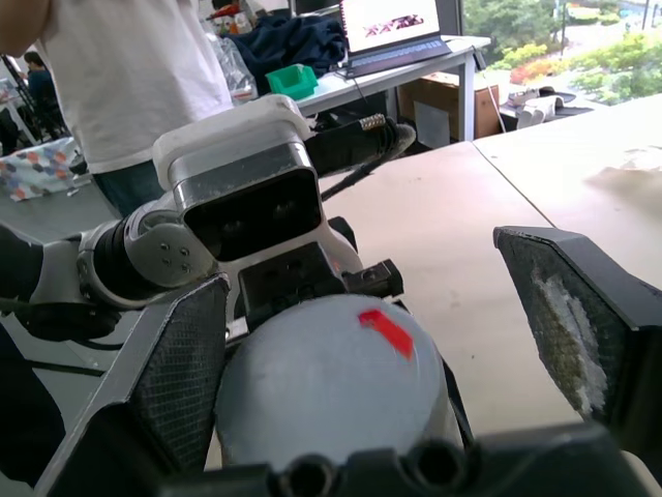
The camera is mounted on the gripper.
1. Hey, which is nearer the camera, the point at (28,241) or the point at (507,213)?
(A) the point at (28,241) (B) the point at (507,213)
A
2. Q: distance between the point at (121,299) and the point at (28,241)?
(A) 7.5 centimeters (B) 3.7 centimeters
A
3. How much distance separates the camera from the point at (121,299)?
(A) 47.7 centimeters (B) 26.9 centimeters
B
4. Give the depth of the point at (154,236) relative to the camera.
(A) 15.5 centimeters (B) 22.8 centimeters (C) 33.7 centimeters
B
5. Between the point at (70,316) and the point at (529,208), what's closest to the camera?
(A) the point at (529,208) (B) the point at (70,316)
B
6. The point at (541,280) — depth?
(A) 8.1 centimeters (B) 44.5 centimeters (C) 14.3 centimeters (D) 25.3 centimeters
A
